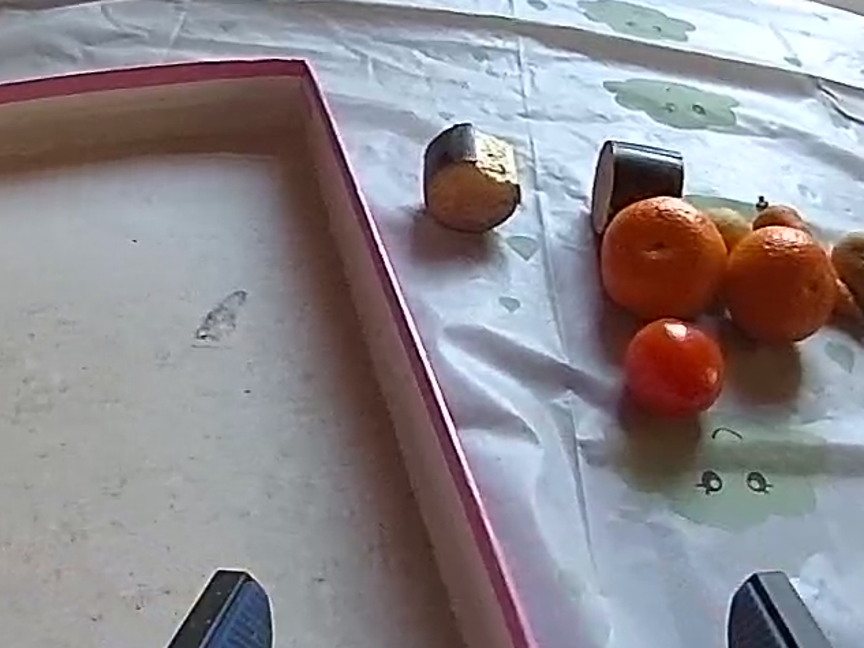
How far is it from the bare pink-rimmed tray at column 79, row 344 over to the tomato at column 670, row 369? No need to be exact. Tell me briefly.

Roughly 17 cm.

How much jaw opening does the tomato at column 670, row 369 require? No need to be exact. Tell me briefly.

3 cm or so.

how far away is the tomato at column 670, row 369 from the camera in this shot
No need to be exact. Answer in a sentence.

The camera is 24 cm from the tomato at column 670, row 369.

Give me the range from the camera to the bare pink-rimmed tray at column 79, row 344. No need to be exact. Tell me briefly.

Maybe 22 cm.

